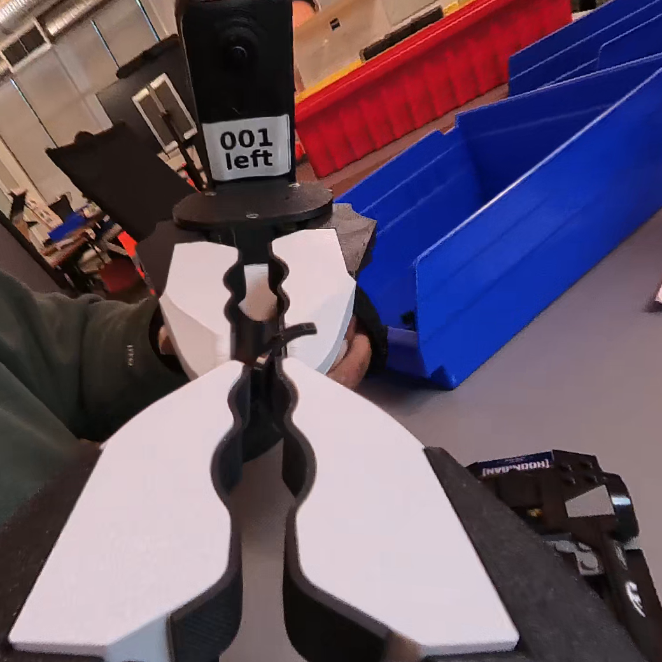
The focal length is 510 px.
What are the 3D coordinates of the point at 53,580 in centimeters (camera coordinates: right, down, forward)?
(-3.9, 3.4, 6.2)

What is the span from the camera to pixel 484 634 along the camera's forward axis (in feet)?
0.207

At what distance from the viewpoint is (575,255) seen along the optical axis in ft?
1.324

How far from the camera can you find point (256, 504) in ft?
1.098

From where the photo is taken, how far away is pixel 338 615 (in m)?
0.064

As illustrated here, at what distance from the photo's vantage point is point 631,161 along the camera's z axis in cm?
41.1

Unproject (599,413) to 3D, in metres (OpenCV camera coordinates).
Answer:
(0.140, 0.047, 0.293)

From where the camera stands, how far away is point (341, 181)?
778mm

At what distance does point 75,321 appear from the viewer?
41.1 centimetres

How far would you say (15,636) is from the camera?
55 millimetres

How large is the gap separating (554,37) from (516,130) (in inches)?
10.57

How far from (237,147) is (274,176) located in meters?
0.024

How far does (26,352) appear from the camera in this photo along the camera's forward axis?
374 mm

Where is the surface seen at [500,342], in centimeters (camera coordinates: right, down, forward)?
(11.2, 1.2, 37.5)
